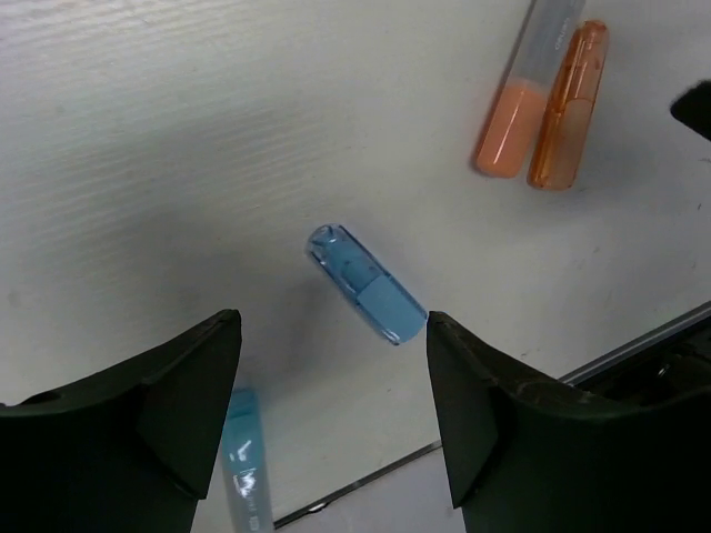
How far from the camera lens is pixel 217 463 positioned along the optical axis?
0.799ft

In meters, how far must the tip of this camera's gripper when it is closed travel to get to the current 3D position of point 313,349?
0.093

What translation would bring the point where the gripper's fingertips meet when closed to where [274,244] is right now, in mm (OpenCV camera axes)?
(-29, -29, 56)

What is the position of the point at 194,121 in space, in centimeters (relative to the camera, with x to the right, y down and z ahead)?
(-6.0, -5.9, 17.1)

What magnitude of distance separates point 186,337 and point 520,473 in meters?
0.084

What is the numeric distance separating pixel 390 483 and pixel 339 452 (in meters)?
0.059

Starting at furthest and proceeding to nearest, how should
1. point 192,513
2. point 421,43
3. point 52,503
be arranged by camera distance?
point 421,43 > point 192,513 > point 52,503

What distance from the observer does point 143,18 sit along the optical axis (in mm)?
152

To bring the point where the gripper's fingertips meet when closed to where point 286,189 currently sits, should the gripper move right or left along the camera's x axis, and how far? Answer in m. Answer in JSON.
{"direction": "left", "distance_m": 0.022}

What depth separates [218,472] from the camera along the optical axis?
0.247 m

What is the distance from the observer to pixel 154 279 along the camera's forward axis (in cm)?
19.0

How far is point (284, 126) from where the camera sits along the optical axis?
18.5 cm

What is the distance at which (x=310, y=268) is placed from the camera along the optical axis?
21.7 cm

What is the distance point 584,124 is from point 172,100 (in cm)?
20.5

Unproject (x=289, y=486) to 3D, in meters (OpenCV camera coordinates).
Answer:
(-0.037, 0.137, 0.275)

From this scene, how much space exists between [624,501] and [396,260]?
0.625ft

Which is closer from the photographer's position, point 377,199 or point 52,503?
point 52,503

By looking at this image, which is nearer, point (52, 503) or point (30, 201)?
point (52, 503)

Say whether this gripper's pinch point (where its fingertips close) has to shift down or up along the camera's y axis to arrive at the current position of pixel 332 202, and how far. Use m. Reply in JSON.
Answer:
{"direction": "up", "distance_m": 0.049}

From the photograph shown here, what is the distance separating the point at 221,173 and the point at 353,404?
0.159 metres

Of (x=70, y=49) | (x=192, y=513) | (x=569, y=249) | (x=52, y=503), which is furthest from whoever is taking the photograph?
(x=569, y=249)

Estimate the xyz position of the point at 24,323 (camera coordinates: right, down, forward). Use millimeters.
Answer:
(-132, 22, 177)

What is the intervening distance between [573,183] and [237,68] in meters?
0.205

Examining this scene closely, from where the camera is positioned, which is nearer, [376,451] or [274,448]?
[274,448]

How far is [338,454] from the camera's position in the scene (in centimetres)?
28.0

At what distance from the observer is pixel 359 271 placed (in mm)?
216

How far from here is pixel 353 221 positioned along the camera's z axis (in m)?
0.216
